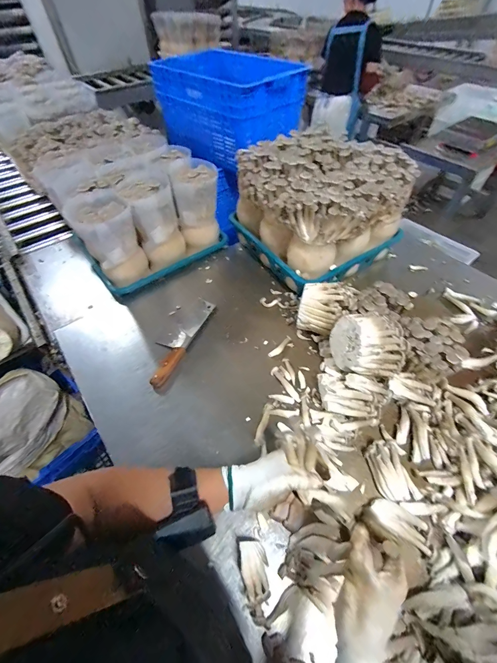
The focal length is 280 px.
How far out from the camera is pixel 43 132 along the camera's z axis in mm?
1054

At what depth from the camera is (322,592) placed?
0.445 m

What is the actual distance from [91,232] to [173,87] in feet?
2.964

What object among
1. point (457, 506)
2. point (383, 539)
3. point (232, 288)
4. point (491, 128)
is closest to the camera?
point (383, 539)

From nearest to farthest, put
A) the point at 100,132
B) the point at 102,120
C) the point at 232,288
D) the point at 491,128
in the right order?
the point at 232,288
the point at 100,132
the point at 102,120
the point at 491,128

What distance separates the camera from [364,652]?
0.287m

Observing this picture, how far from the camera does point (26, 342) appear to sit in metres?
0.871

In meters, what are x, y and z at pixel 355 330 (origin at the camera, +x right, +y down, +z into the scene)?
(0.222, -0.001, 0.584)

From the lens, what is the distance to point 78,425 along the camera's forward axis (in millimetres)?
1119

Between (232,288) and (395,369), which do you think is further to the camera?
(232,288)

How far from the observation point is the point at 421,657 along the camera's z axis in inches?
16.34

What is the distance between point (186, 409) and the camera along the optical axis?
2.170 ft

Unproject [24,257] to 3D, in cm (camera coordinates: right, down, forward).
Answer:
(-85.9, -28.2, 108.1)

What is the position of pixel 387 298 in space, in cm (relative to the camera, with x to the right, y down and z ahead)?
(34.9, -8.2, 70.7)

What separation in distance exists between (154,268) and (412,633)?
0.986 m

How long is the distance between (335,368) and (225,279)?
1.524 feet

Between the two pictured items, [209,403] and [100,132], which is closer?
[209,403]

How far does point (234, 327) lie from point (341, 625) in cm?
61.6

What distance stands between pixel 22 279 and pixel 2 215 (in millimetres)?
420

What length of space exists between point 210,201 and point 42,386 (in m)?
0.915

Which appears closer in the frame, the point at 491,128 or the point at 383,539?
the point at 383,539

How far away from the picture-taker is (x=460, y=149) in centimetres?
205.2

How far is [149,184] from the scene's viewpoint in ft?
2.659
